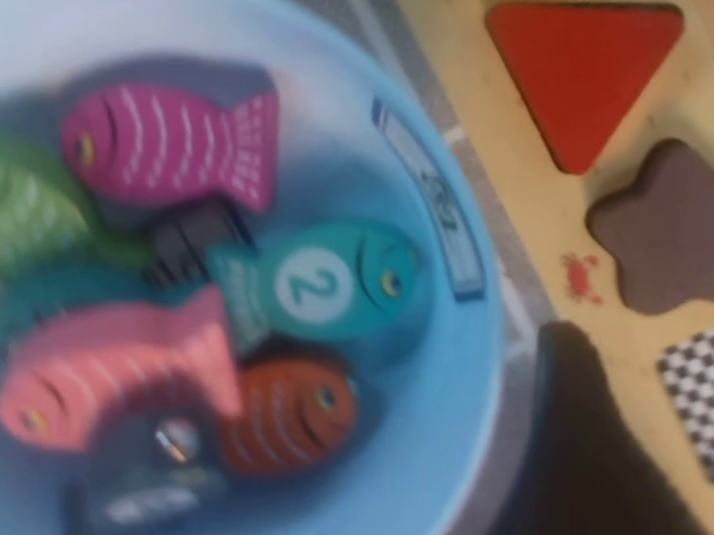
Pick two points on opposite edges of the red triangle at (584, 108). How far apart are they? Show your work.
Real size ≈ 3.2 cm
Endpoints: (584, 3), (584, 173)
Size in the image = 173 - 3 = 170 px
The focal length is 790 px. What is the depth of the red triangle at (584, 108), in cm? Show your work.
Depth = focal length * real size / size in the image = 790 * 3.2 / 170 = 14.9 cm
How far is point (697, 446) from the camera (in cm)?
16.8
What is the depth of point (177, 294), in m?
0.153
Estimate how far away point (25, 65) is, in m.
0.143
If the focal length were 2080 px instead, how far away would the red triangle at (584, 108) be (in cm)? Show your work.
Depth = focal length * real size / size in the image = 2080 * 3.2 / 170 = 39.2 cm
